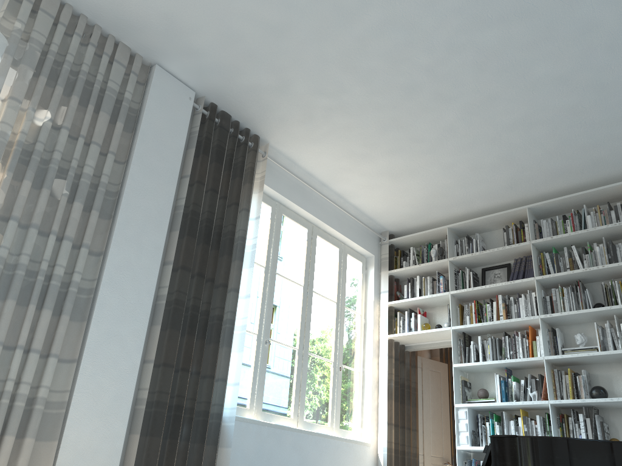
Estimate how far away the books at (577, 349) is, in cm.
466.1
